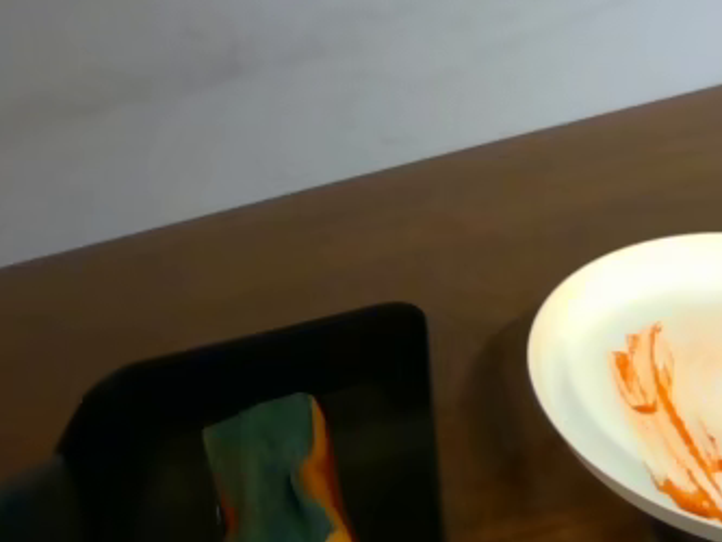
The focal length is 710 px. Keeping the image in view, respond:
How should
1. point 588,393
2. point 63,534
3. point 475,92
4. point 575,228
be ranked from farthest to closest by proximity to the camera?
point 475,92, point 575,228, point 588,393, point 63,534

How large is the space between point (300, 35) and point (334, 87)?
0.050m

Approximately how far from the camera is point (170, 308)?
20.80 inches

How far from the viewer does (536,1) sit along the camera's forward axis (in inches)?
21.24

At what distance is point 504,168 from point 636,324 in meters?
0.245

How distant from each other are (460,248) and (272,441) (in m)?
0.202

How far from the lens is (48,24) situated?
568 mm

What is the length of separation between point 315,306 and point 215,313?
7.8 cm

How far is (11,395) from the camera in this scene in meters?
0.496

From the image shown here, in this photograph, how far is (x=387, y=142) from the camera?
61.0cm

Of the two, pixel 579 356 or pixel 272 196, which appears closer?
pixel 579 356

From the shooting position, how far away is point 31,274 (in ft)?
2.165

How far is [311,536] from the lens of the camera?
284mm

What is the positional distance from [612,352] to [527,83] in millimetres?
319

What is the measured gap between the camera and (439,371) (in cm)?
37.9

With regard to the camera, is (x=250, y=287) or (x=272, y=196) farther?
(x=272, y=196)

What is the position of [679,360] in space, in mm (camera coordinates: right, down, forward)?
(146, 41, 311)

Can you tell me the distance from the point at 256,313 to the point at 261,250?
0.291 ft

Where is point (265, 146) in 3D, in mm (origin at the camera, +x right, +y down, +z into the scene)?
(-81, -108, 616)

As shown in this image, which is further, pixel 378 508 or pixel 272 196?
pixel 272 196

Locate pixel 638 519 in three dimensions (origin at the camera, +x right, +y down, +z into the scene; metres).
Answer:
(0.110, 0.098, 0.272)

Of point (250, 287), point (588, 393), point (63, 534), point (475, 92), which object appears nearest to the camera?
point (63, 534)

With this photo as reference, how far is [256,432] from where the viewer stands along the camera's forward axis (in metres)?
0.338
